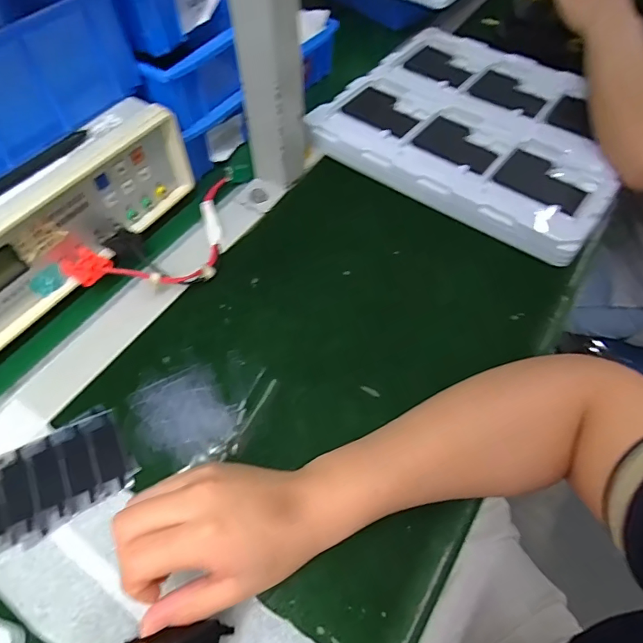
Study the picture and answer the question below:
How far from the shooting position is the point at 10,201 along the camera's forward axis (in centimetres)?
34.7

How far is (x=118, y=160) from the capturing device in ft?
1.288

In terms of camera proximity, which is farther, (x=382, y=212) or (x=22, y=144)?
(x=382, y=212)

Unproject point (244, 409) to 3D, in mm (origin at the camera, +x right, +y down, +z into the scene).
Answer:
(-60, 68, 361)

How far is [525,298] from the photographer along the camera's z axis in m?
0.412

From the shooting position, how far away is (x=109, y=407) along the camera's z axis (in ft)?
1.194

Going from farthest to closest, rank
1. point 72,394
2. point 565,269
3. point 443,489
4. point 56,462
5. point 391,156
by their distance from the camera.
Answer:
point 391,156, point 565,269, point 72,394, point 56,462, point 443,489

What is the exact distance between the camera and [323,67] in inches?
23.25

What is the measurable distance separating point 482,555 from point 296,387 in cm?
31.8

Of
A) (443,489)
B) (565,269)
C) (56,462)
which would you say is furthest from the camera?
(565,269)

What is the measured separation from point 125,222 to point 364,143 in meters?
0.260

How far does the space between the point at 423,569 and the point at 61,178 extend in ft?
1.266

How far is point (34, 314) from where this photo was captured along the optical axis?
0.392 m

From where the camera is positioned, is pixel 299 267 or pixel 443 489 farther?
pixel 299 267

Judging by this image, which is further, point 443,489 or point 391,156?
point 391,156

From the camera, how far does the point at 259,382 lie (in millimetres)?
371

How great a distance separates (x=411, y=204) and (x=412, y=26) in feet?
1.171

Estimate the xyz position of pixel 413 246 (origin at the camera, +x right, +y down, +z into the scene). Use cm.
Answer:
(8.9, -7.2, 44.9)

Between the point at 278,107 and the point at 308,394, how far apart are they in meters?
0.255

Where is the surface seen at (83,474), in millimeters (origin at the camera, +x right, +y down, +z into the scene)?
(-171, 110, 332)

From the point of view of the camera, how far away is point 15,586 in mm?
297

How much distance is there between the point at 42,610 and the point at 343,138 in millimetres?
482

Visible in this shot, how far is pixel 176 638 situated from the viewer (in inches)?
9.77
